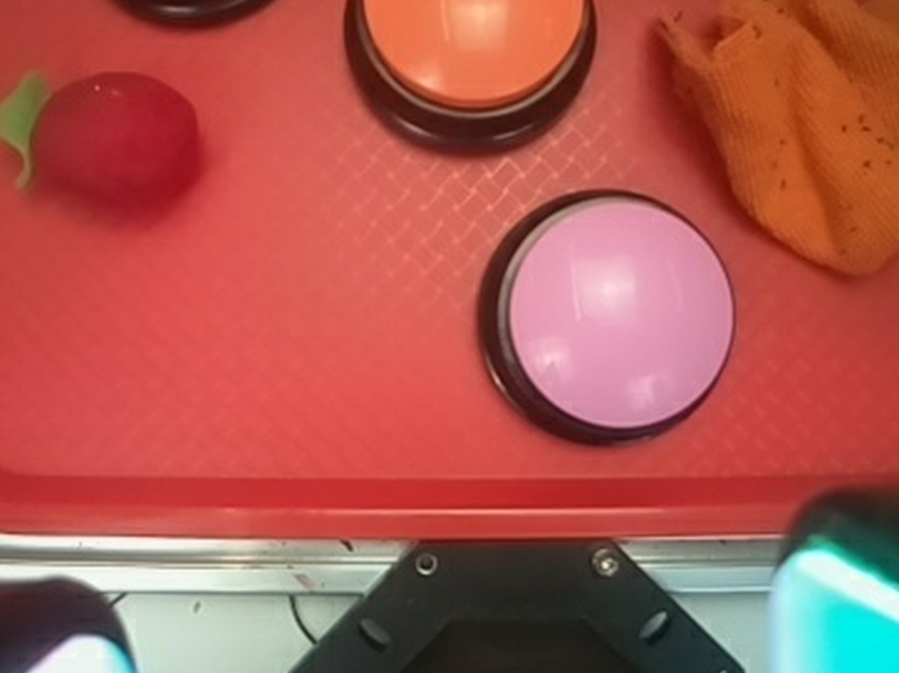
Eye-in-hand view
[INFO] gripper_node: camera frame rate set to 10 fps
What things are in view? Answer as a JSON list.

["red tray", "pink round button", "orange round button", "red plush fruit with green leaf", "orange cloth", "partly visible dark round object", "gripper parts"]

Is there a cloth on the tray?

Yes, there is a cloth on the tray.

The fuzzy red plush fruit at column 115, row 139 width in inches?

1.5 in

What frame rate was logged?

The logged frame rate was 10 fps.

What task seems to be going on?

Handling or sorting objects on a tray

